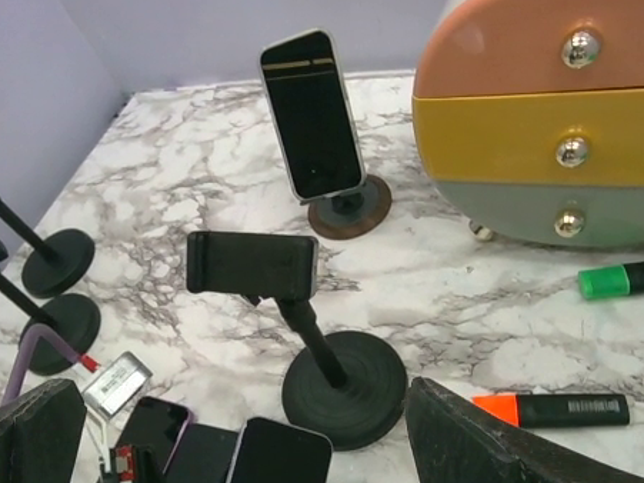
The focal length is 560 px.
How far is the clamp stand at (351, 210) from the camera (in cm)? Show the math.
Real size ≈ 9.1 cm
Opposite edges: (314, 229), (390, 192)
Size in the image = sqrt((390 - 314)^2 + (229 - 192)^2) = 85 px
Distance from the camera = focal length * real size / size in the image = 560 * 9.1 / 85 = 60.0 cm
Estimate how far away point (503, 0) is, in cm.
33.0
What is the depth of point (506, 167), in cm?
42.5
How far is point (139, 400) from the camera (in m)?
0.581
